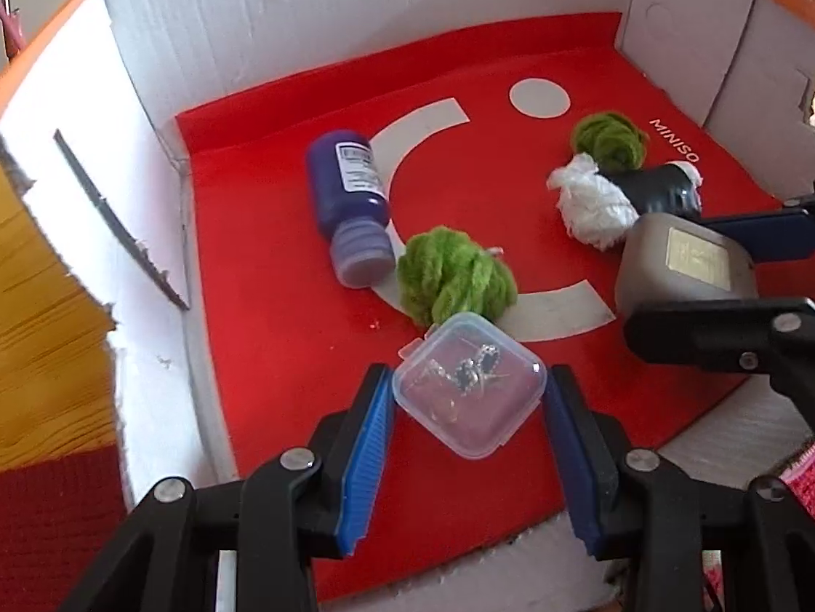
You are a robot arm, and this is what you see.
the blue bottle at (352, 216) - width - 26 millimeters
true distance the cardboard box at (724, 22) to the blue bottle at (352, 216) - 199 millimeters
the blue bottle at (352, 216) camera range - 145 millimeters
